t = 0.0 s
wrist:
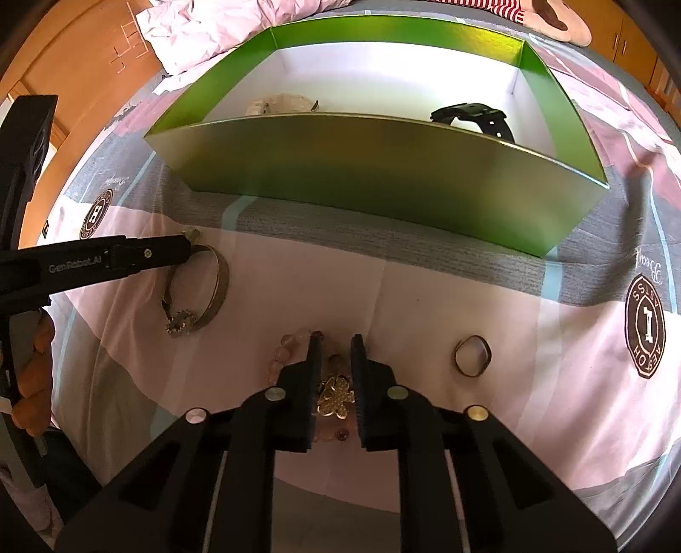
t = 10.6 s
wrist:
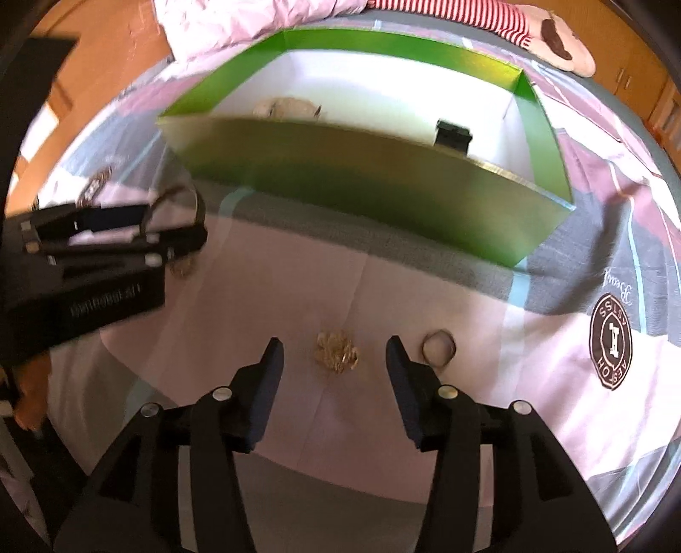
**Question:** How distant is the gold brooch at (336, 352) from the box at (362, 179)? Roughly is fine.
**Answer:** ~4 in.

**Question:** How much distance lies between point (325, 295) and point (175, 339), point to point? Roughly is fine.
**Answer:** ~4 in.

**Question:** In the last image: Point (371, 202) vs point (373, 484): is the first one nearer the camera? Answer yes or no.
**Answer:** No.

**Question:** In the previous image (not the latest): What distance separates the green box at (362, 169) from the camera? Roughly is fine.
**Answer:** ~5 in.

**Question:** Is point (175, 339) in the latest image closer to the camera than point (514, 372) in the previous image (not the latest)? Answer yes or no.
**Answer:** No.

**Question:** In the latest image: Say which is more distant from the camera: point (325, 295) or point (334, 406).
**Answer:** Point (325, 295).

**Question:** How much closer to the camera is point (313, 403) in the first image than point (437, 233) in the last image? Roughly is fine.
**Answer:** 3 in.

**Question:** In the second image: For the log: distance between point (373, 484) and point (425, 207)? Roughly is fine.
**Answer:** ~6 in.

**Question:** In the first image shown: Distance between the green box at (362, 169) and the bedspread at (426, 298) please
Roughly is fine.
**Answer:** ~3 in.

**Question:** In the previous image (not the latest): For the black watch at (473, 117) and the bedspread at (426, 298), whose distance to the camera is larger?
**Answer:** The bedspread.

